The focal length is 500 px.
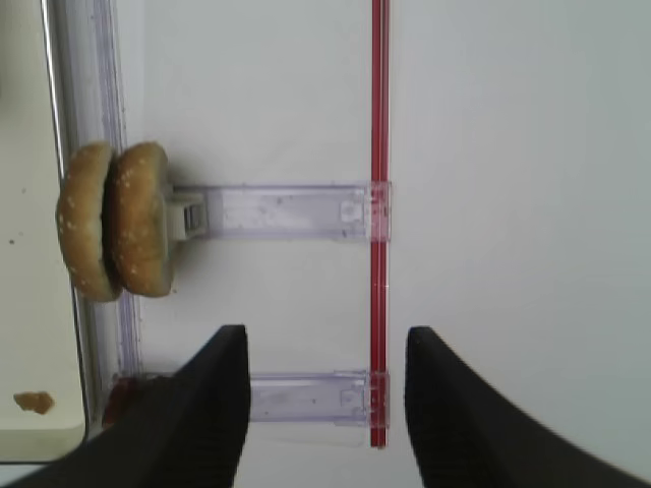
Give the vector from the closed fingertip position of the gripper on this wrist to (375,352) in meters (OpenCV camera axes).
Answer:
(0.032, 0.049, 0.211)

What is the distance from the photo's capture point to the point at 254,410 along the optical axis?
80mm

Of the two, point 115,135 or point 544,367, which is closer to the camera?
point 115,135

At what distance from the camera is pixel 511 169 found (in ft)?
1.017

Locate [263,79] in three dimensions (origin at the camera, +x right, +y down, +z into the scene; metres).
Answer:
(-0.039, -0.090, 0.301)

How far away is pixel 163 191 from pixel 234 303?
0.100 metres

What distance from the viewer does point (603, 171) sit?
310 mm

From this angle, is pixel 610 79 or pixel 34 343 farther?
pixel 34 343

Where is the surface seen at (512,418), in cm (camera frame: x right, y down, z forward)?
(2.9, 3.0, 8.0)

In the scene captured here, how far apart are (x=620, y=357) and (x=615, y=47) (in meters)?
0.197

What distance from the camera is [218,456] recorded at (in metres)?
0.067

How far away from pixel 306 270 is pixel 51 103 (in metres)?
0.185

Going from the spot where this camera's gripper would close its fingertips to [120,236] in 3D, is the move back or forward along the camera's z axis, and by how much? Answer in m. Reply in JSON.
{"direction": "forward", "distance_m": 0.116}

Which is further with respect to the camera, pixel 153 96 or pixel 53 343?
pixel 53 343

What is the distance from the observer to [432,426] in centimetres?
9.8

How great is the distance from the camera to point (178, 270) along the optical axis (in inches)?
12.66

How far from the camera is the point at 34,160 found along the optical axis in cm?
30.8

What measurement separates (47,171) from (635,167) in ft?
1.192

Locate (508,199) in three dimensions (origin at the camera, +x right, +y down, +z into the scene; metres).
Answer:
(0.113, -0.018, 0.313)

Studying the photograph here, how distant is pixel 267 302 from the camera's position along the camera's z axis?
325 millimetres

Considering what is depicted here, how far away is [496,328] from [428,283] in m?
0.055

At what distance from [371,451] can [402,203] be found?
0.252 m

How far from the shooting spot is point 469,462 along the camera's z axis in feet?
0.257

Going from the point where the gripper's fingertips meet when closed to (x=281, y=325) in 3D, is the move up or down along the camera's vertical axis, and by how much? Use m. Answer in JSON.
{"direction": "down", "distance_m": 0.031}

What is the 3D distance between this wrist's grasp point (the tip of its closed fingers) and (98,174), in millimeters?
161
